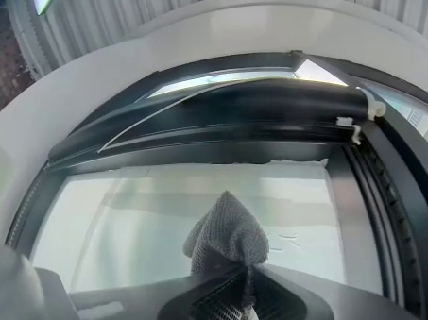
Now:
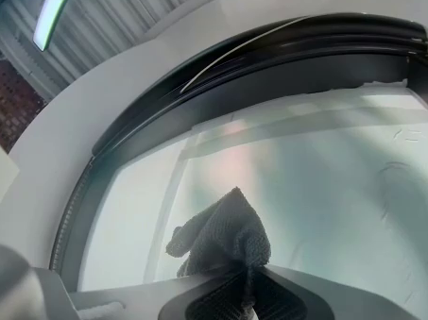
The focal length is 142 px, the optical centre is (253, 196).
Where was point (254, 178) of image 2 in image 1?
[134, 249]
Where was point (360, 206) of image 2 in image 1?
hidden
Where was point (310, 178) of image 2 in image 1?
[164, 265]
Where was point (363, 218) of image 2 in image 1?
hidden
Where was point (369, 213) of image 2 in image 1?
hidden
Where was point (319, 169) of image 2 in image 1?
[173, 259]
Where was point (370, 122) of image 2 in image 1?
hidden
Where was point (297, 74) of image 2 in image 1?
[196, 147]
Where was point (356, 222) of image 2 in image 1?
hidden
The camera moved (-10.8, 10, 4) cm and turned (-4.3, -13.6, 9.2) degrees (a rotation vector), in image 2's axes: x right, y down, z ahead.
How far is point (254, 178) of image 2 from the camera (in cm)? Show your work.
In image 1: (134, 249)
Lens distortion: too large to triangulate
Estimated depth: about 15.2 cm
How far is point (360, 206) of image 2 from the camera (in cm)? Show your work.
In image 1: hidden, so can't triangulate
Estimated depth: about 10.2 cm
